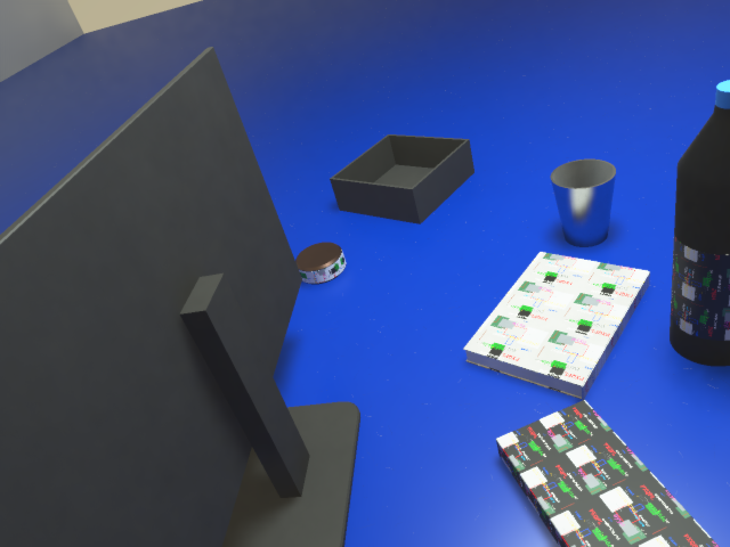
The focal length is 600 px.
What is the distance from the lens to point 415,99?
5.381 feet

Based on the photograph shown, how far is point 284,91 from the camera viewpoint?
6.667 ft

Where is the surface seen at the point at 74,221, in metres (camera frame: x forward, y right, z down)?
(0.407, -0.198, -0.035)

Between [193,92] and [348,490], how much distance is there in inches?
17.83

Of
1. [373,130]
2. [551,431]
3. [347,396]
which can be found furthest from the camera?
[373,130]

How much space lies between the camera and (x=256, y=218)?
2.367 feet

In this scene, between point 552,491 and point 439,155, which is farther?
point 439,155

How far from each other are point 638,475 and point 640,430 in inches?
3.28

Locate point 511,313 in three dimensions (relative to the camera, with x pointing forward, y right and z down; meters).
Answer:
(0.797, 0.196, 0.054)

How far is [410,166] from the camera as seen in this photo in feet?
4.24

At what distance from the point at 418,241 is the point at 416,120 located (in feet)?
1.89

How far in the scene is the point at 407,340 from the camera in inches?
33.14

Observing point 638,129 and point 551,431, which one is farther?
point 638,129

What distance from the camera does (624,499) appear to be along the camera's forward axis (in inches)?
21.48

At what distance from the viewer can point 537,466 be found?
595 mm

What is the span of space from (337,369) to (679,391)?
0.42m

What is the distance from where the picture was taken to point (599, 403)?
673 mm
